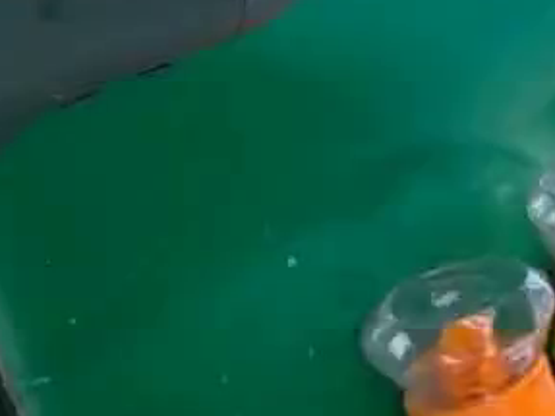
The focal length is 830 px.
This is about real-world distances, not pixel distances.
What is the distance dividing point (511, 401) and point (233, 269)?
0.091 m

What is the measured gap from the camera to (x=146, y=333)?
23.6cm

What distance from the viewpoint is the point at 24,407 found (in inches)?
8.59

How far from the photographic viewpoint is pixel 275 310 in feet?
0.856

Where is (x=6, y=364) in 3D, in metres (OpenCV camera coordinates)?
(-0.059, 0.035, 0.216)

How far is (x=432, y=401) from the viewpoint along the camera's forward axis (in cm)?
25.1

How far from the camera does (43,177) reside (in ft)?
0.718

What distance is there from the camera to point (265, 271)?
0.259 metres

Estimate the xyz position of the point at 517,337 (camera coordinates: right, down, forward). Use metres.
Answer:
(0.072, 0.040, 0.246)

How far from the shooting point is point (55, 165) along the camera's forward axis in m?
0.221

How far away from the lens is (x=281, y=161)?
0.857 ft

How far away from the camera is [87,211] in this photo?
22.6 centimetres

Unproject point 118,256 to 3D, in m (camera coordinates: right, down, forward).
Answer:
(-0.038, 0.012, 0.231)
